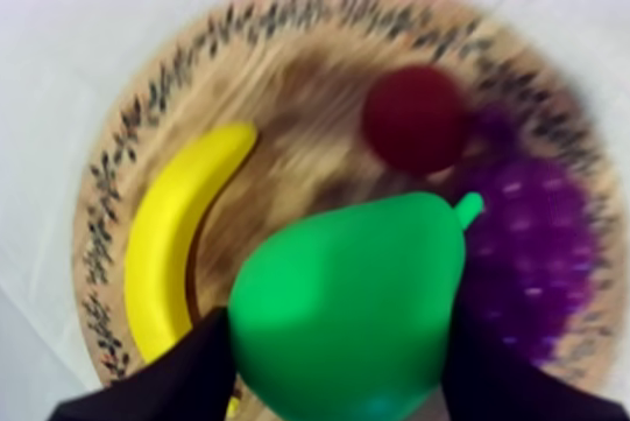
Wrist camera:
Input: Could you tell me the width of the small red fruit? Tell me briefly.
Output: Edge to edge, the small red fruit spans 1.8 inches.
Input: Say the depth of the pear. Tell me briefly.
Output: Looking through the camera, the pear is about 4.2 inches away.
